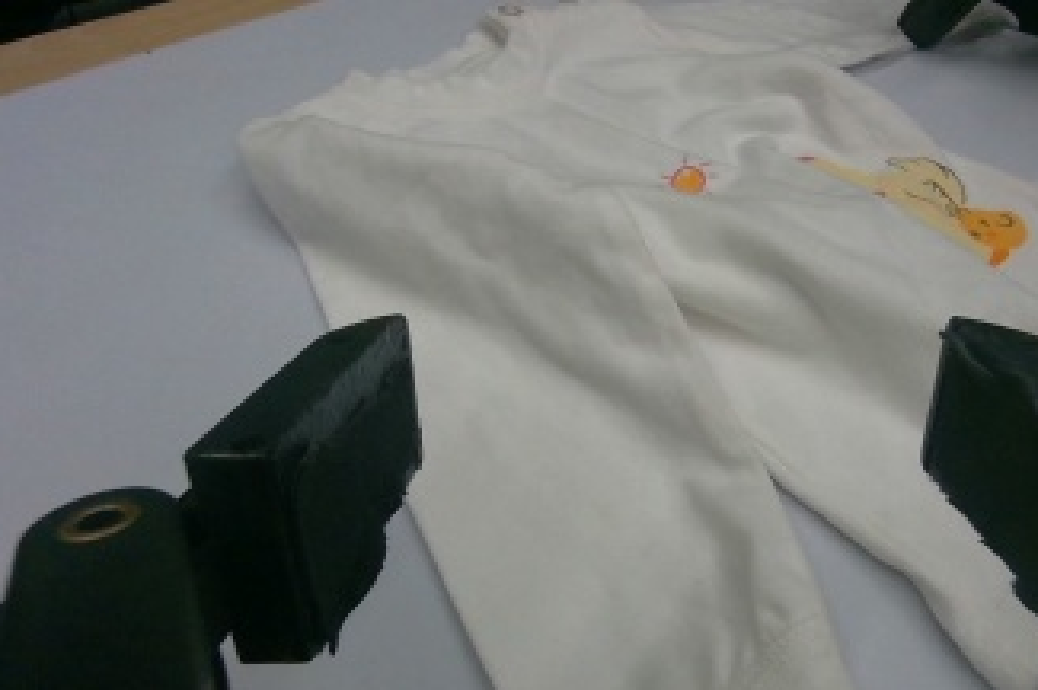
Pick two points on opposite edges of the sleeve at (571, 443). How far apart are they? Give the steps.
Actual size ≈ 9.0 cm
Opposite edges: (415, 517), (710, 378)
Size in pixels = √((710 − 415)² + (517 − 378)²) = 326 px
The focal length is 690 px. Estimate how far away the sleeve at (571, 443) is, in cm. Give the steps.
Depth = focal length × actual size ÷ size in pixels = 690 × 9.0 ÷ 326 = 19.0 cm
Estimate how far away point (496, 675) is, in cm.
15.3
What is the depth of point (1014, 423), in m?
0.083
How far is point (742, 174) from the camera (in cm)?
29.6
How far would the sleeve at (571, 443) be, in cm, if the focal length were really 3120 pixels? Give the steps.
Depth = focal length × actual size ÷ size in pixels = 3120 × 9.0 ÷ 326 = 86.1 cm
